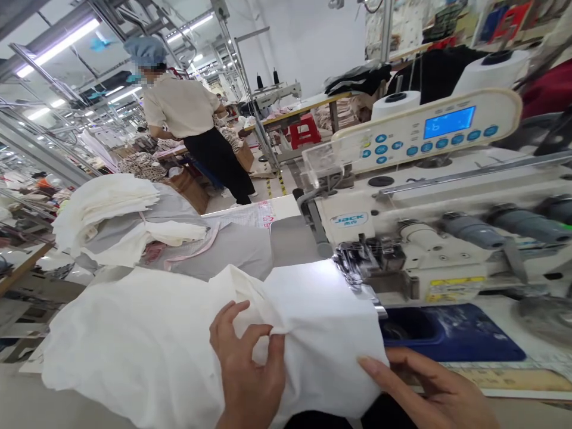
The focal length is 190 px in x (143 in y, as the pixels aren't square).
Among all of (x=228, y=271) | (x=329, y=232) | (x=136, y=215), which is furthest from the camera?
(x=136, y=215)

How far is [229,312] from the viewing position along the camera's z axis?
0.245 m

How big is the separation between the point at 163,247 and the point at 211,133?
1.217m

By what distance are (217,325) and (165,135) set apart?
1.485 meters

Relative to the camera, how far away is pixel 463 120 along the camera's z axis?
0.727 ft

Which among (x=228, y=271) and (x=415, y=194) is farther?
(x=228, y=271)

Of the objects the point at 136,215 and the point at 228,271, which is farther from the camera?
the point at 136,215

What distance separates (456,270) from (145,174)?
206.2 centimetres

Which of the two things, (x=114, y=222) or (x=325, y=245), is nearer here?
(x=325, y=245)

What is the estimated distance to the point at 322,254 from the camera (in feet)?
0.709

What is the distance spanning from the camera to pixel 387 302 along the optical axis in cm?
28.3

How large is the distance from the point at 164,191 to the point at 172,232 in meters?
0.195

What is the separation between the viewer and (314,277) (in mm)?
265

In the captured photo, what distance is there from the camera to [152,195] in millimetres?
484

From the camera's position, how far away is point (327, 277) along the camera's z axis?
260 mm

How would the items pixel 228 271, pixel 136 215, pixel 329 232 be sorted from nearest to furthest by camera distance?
pixel 329 232, pixel 228 271, pixel 136 215

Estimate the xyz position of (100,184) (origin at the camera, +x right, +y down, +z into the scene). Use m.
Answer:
(-0.476, -0.105, 0.398)

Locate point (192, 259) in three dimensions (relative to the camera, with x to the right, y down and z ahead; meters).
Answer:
(-0.257, 0.164, 0.477)

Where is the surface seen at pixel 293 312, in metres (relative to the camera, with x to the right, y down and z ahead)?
(0.008, 0.161, 0.238)

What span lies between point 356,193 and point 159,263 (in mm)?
564

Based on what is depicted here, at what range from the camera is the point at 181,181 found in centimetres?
165.1

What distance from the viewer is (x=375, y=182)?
23.9 centimetres

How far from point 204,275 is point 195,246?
0.144 metres
